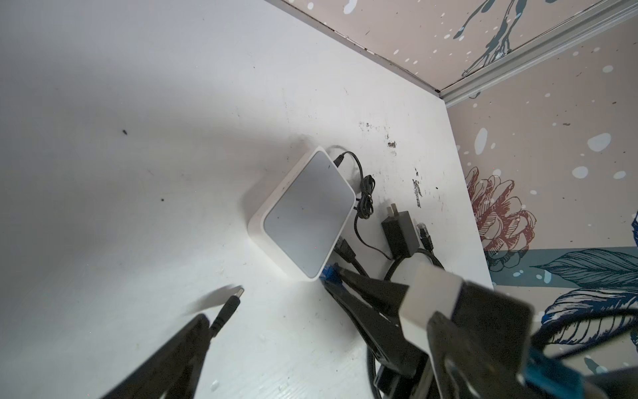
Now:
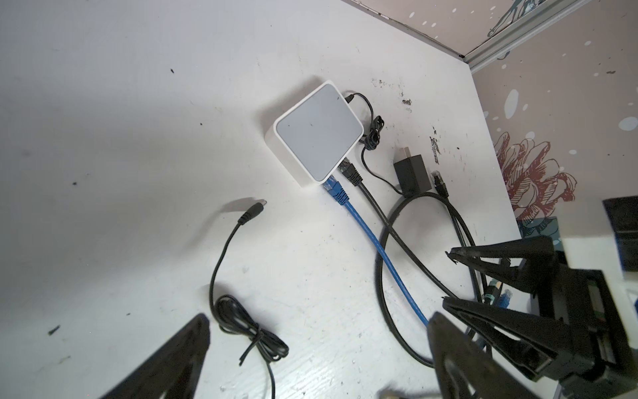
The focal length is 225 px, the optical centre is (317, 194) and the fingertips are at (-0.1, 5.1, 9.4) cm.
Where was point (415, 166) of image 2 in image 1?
[403, 225]
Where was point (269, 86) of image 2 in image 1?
[251, 147]
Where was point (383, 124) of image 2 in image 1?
[374, 183]
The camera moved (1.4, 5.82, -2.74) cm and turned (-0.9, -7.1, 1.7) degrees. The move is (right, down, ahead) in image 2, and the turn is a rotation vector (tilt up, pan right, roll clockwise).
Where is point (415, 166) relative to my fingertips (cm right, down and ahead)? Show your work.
In image 1: (403, 225)
Lens distortion: small, but non-square pixels can throw off triangulation
Depth: about 29.9 cm
Right of the camera: about 13.1 cm
Down from the camera: about -3.5 cm
From the fingertips = (right, down, depth) - fingertips = (13.1, -3.5, 29.9) - (-0.1, 5.1, 9.4) = (13.2, -8.6, 20.5) cm
If I closed now, would that point be between the fingertips? no
